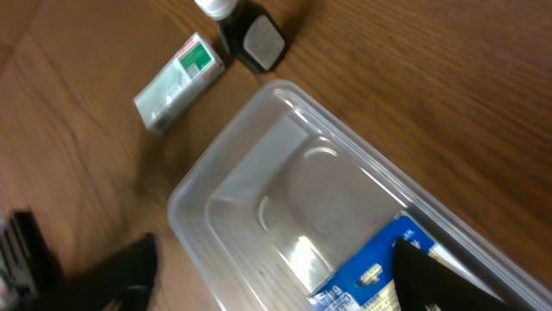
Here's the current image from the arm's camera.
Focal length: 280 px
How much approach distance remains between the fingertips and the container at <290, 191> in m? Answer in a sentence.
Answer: Along the tool axis, the container at <290, 191> sits beyond the tool tip by 0.157 meters.
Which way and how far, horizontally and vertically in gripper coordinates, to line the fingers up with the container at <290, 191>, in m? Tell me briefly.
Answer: Move 0.015 meters right and 0.072 meters down.
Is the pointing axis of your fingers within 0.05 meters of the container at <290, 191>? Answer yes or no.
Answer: no
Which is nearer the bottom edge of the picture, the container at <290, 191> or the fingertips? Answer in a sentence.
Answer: The fingertips are nearer the bottom of the picture than the container at <290, 191>.
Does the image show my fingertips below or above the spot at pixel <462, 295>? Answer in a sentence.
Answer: The fingertips appear above the spot at pixel <462, 295> in the image.
